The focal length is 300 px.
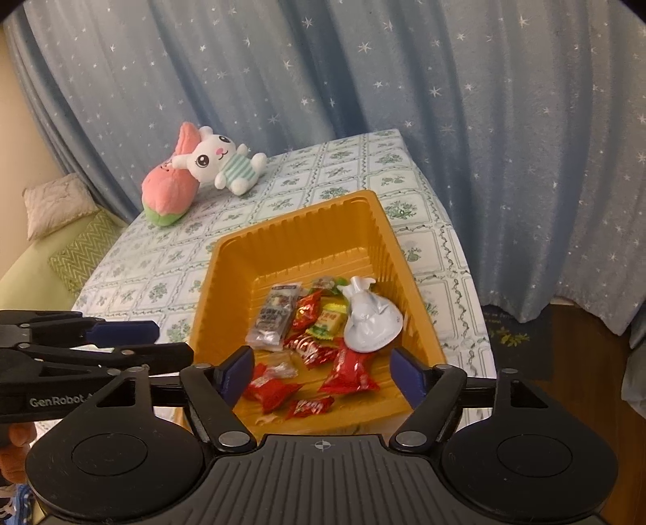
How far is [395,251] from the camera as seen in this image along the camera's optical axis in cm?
26.6

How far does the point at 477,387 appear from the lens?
0.081 m

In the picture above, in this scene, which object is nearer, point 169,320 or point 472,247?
point 169,320

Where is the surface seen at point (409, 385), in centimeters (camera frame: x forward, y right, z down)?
(11.1, 3.5, 4.2)

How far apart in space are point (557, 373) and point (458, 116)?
2.962 feet

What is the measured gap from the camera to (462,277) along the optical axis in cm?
29.8

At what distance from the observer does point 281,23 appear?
19.59 inches

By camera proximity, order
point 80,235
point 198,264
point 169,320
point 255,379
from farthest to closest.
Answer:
point 80,235
point 198,264
point 169,320
point 255,379

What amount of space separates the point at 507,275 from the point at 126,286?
42.61 inches

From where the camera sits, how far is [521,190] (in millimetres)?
648

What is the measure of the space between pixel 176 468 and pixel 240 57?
2.997 feet

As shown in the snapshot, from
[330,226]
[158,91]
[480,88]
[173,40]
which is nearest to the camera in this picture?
[330,226]

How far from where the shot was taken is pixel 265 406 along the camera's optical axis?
240 millimetres

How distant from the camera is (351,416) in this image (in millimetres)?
174

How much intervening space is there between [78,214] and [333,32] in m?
1.423

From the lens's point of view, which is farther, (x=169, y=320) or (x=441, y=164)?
(x=441, y=164)

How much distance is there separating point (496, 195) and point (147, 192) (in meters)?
0.888

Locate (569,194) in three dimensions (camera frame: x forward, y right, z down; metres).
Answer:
(0.594, 0.679, -0.231)

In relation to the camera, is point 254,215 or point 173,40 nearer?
point 254,215

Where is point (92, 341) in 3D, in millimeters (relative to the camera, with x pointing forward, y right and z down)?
(162, -158, 43)

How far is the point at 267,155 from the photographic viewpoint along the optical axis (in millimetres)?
862

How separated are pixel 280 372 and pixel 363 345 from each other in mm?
81

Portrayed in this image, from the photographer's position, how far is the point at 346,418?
17.4 cm
